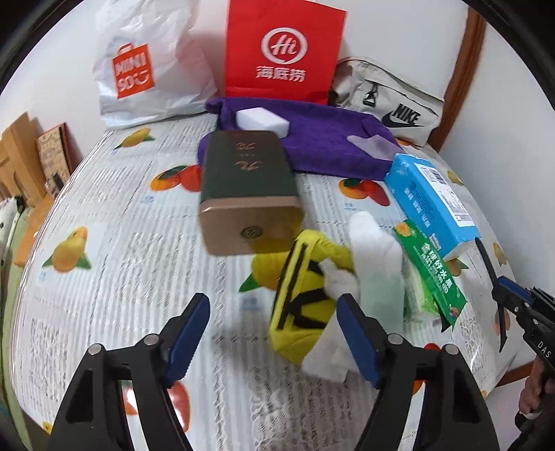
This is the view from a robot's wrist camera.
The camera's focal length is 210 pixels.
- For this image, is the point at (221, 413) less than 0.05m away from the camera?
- Nope.
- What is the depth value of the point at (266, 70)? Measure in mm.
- 327mm.
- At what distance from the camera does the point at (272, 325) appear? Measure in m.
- 0.142m.
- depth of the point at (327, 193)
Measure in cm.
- 26.0cm.
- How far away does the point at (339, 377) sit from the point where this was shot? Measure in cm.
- 11.1cm.
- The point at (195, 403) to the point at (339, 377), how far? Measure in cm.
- 10.4cm.
